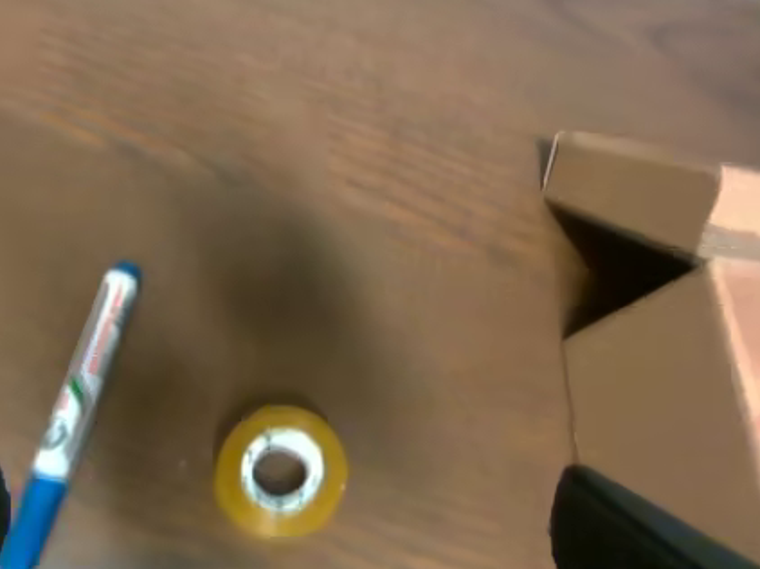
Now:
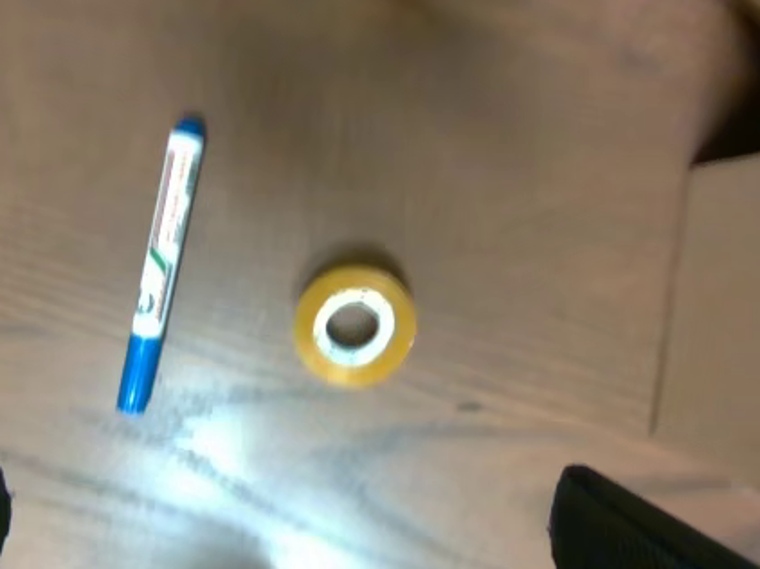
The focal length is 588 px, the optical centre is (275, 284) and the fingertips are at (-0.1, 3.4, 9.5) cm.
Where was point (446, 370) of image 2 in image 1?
[379, 530]
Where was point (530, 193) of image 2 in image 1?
[437, 356]
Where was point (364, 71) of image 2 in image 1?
[287, 244]
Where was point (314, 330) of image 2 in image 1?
[241, 472]
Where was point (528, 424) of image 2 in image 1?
out of view
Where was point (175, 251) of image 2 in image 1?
[97, 383]
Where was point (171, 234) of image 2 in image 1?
[96, 366]
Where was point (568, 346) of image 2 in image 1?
[494, 505]
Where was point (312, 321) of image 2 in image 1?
[238, 463]
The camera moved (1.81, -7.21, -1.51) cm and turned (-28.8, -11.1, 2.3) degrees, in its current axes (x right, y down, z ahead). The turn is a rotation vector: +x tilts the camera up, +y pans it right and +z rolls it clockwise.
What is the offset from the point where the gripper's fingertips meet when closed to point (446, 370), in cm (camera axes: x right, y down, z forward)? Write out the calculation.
Same point in image 1: (379, 530)
Lens distortion: small
Corrected for the turn = (379, 530) rotated by (28.8, 11.1, -2.3) degrees = (496, 218)
Shift in y = 218 − 370 = -152 px
Pixels from centre = 218 − 284 = -66 px
Depth = (focal length × move down − pixels from centre × move ahead) / shift = (588 × (-7.21) − (-66) × (-1.51)) / (-152) = (-4239.48 − 99.66) / (-152) = -4339.14 / (-152) = 28.5 cm
Right of the camera = (x − centre x) × depth / focal length = (446 − 275) × 28.5 / 588 = 8.3 cm
Down from the camera = (y − centre y) × depth / focal length = (370 − 284) × 28.5 / 588 = 4.2 cm
From the fingertips = (right, down, depth) − fingertips = (8.3, 4.2, 28.5) − (-0.1, 3.4, 9.5) = (8.4, 0.8, 19.0) cm
Would closing now pinch that exact spot? no
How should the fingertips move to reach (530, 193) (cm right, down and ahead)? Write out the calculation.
Same point in image 1: (437, 356)
Lens distortion: small
Corrected for the turn = (437, 356) rotated by (28.8, 11.1, -2.3) degrees = (585, 30)
Shift in y = 30 − 193 = -163 px
Pixels from centre = 30 − 284 = -254 px
Depth = (focal length × move down − pixels from centre × move ahead) / shift = (588 × (-7.21) − (-254) × (-1.51)) / (-163) = (-4239.48 − 383.54) / (-163) = -4623.02 / (-163) = 28.4 cm
Right of the camera = (x − centre x) × depth / focal length = (530 − 275) × 28.4 / 588 = 12.3 cm
Down from the camera = (y − centre y) × depth / focal length = (193 − 284) × 28.4 / 588 = -4.4 cm
From the fingertips = (right, down, depth) − fingertips = (12.3, -4.4, 28.4) − (-0.1, 3.4, 9.5) = (12.4, -7.8, 18.9) cm
Would closing now pinch that exact spot? no
